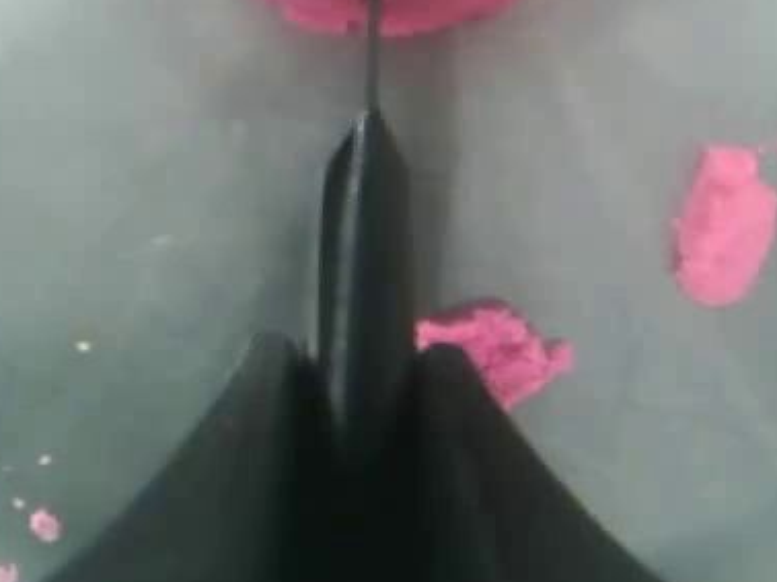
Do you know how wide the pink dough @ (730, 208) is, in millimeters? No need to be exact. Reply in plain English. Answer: roughly 13 mm
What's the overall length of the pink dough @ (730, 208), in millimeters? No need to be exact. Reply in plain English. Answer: Around 21 mm long.
